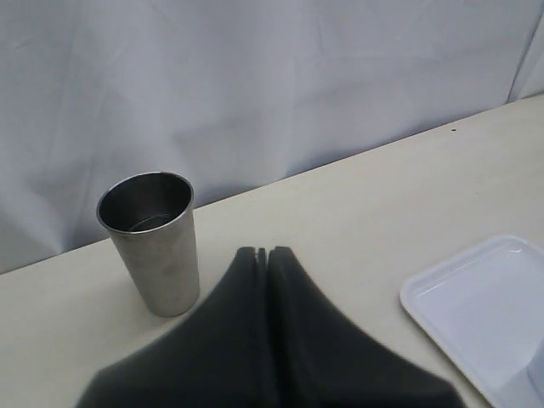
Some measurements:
How much distance separates the camera from the tumbler at (154, 240)?
Answer: 38.0 centimeters
Tell me how long the tumbler at (154, 240) is, end to end.
Answer: 15.1 centimeters
What's the grasp width for the tumbler at (154, 240)?
Answer: 7.7 centimeters
